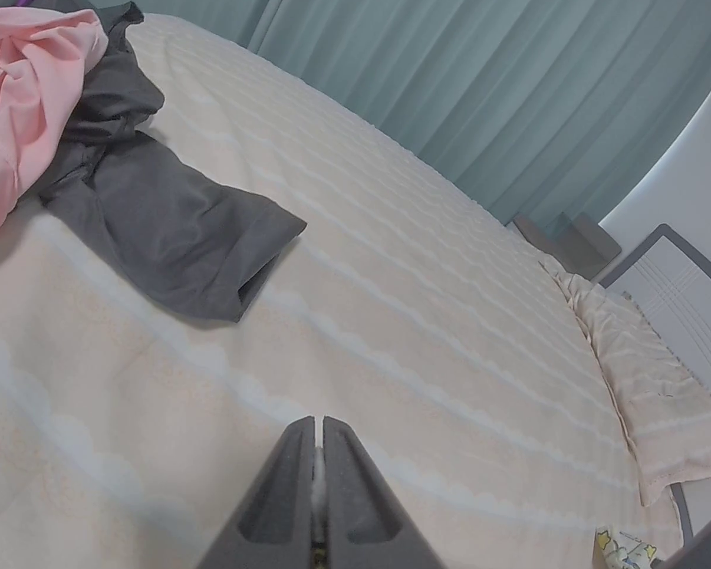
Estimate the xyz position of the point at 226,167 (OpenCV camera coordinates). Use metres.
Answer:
(-0.131, -0.120, 0.282)

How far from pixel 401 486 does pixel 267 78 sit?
2.772ft

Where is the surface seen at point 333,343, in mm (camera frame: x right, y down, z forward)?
(-16, 43, 219)

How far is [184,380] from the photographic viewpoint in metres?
0.14

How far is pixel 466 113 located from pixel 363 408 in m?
1.25

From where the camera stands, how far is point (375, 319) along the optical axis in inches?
10.44

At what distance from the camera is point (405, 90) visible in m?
1.06

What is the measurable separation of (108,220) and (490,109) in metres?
1.32

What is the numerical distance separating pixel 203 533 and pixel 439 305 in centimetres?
30.8

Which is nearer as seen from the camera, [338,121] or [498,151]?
[338,121]

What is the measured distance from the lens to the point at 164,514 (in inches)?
3.76

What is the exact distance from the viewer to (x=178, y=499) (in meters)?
0.10

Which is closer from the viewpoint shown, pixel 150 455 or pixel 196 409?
pixel 150 455

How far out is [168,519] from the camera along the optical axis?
9.5cm

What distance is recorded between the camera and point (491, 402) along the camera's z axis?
286mm

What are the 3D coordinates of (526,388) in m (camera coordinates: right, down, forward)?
(0.211, 0.127, 0.344)

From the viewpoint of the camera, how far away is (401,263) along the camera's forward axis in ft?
1.20

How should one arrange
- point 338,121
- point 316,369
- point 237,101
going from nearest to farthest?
1. point 316,369
2. point 237,101
3. point 338,121

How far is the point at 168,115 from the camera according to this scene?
0.942ft

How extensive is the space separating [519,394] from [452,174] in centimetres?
111.6

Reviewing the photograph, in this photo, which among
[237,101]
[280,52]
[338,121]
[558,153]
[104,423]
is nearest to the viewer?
[104,423]

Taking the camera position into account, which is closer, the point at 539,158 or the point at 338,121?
the point at 338,121

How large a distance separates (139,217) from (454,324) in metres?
0.32
